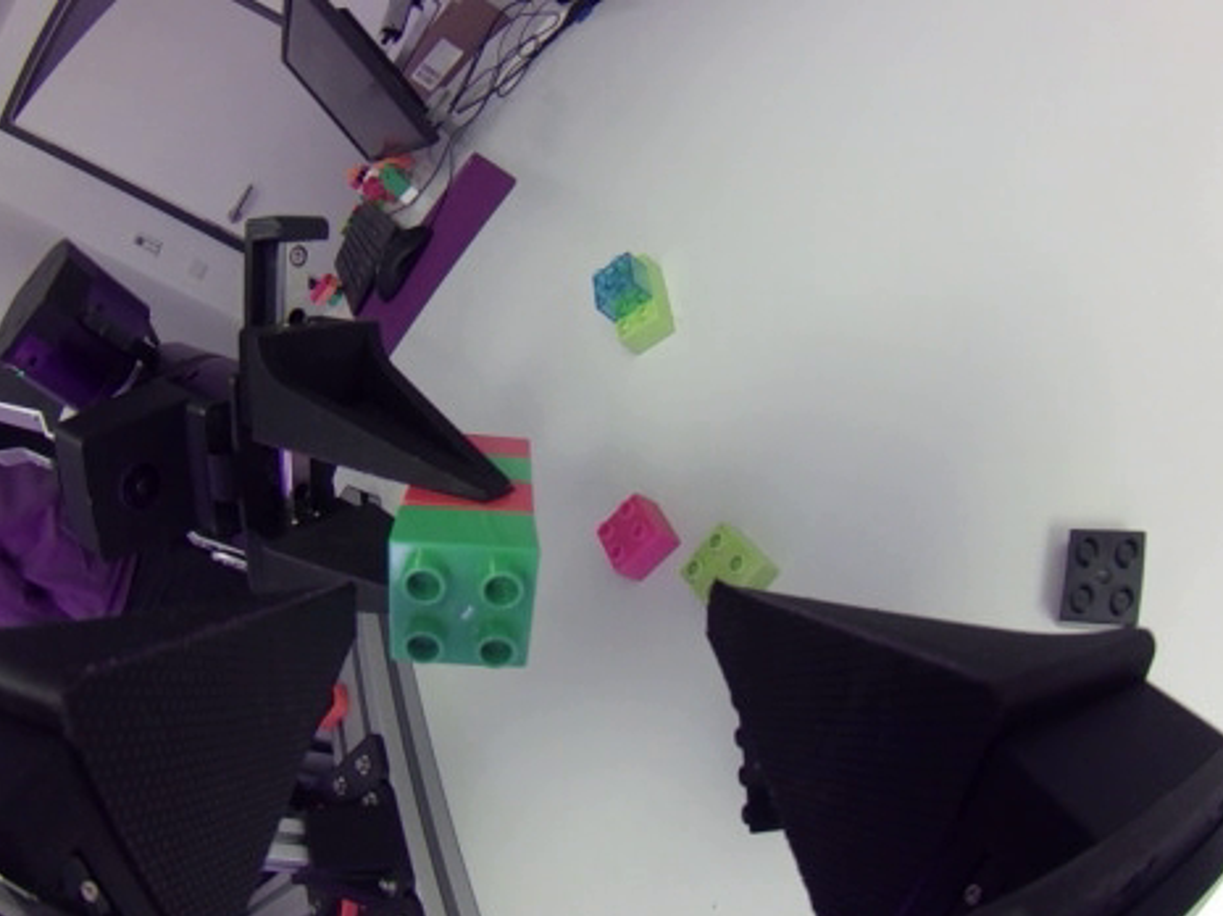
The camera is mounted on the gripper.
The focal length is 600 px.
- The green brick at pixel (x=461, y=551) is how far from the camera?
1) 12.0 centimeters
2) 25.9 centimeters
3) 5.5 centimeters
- 1) 12.0 centimeters
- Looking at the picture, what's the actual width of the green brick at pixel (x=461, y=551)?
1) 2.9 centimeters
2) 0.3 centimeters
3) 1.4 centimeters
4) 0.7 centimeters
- 1) 2.9 centimeters
